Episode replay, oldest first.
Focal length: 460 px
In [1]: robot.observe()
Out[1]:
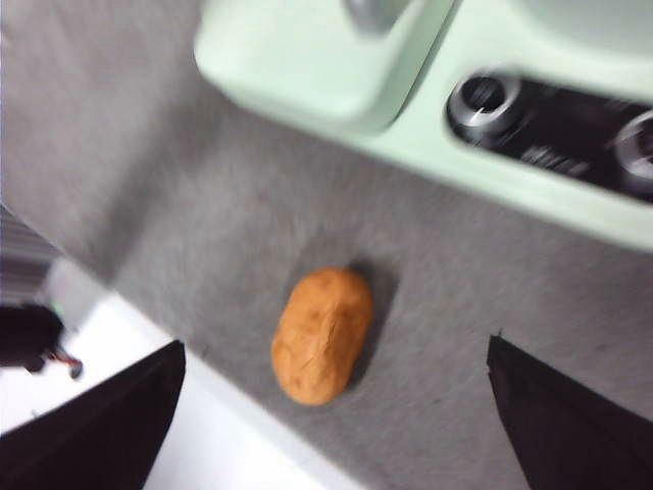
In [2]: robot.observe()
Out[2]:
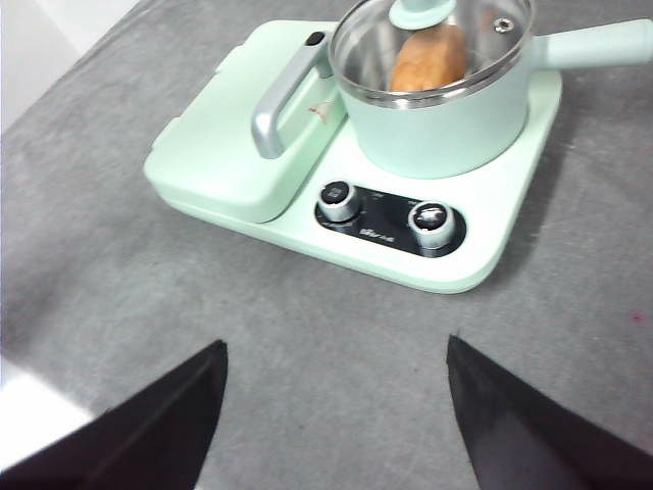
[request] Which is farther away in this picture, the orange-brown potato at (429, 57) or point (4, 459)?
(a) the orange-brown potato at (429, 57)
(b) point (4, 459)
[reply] b
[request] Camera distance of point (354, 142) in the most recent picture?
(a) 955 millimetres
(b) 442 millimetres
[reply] b
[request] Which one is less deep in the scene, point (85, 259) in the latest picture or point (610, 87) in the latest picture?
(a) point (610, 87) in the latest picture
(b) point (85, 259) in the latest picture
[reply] a
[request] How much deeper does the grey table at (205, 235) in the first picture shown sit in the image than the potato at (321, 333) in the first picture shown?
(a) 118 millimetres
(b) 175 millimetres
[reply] a
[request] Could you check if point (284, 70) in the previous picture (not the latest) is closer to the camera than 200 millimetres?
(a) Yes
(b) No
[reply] b
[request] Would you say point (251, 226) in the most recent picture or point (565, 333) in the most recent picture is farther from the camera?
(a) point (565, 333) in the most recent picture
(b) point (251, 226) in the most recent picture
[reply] b
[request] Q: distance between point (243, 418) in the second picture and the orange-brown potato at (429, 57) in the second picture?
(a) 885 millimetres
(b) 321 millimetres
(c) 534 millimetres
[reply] b
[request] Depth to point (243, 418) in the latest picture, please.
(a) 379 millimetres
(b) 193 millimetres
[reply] a
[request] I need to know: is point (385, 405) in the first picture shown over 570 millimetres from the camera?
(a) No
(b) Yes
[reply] a
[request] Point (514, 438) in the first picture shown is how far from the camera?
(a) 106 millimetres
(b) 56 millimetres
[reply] a
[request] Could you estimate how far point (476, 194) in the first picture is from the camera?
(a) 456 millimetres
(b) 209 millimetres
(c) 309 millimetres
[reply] c
